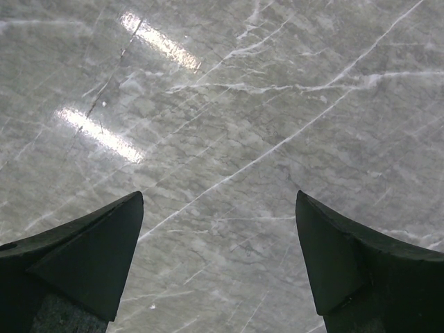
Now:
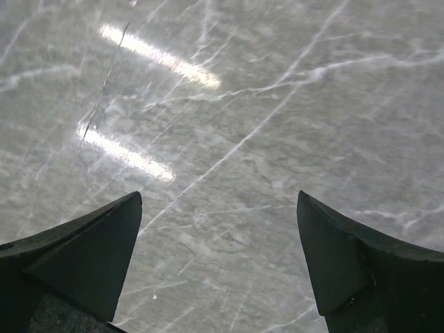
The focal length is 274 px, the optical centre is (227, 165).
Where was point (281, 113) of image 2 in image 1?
[326, 118]
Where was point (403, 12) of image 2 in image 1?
out of view
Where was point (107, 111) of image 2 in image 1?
[122, 86]
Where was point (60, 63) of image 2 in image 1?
[67, 16]
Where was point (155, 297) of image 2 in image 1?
[153, 307]
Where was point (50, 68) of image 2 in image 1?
[52, 20]
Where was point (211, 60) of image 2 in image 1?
[259, 45]
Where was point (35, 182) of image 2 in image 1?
[15, 162]
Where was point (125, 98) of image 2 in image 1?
[148, 74]
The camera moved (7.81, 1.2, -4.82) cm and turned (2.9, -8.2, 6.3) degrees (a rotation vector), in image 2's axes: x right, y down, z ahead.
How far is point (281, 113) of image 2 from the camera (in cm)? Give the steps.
Same point in image 1: (326, 118)
Lens distortion: small
Without the rotation = (326, 118) rotated by (-2.9, 8.2, -6.3) degrees = (366, 116)
Parallax in x = 366 - 281 = 85 px
Pixels from centre = 366 - 227 = 139 px
Depth = (focal length * move right - pixels from centre * move ahead) / parallax = (274 * 7.81 - 139 * (-4.82)) / 85 = (2139.94 - (-669.98)) / 85 = 2809.92 / 85 = 33.1 cm
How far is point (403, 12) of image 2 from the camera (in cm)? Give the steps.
Same point in image 1: out of view, so can't triangulate
Estimated depth ≈ 29.8 cm
